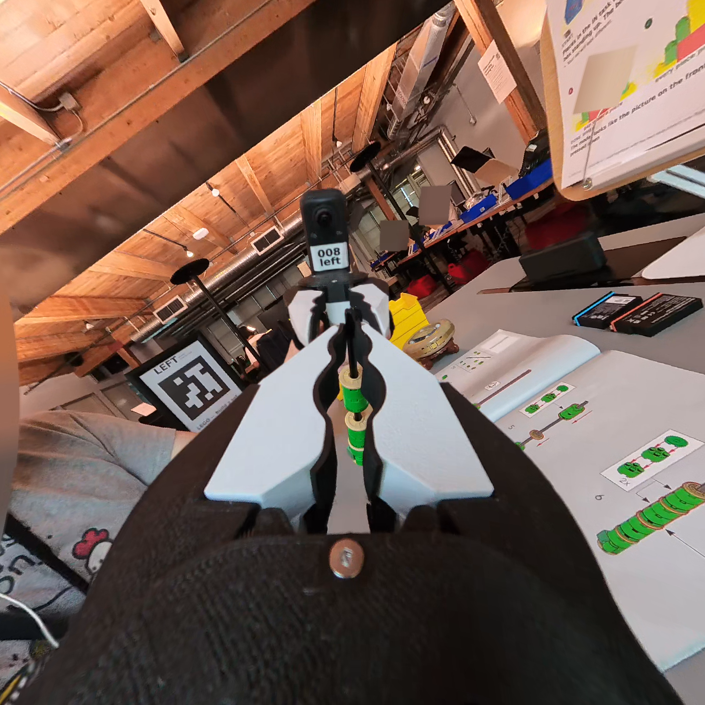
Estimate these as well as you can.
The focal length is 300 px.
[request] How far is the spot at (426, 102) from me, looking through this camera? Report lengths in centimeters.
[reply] 499.4 centimeters
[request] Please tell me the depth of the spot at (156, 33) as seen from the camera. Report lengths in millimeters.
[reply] 2418 millimeters
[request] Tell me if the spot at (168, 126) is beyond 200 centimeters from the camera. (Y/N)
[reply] Y
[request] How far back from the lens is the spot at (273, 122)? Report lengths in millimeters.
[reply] 2707 millimeters
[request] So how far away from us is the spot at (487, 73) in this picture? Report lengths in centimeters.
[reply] 288.0 centimeters
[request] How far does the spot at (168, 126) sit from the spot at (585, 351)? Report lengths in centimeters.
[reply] 354.6 centimeters
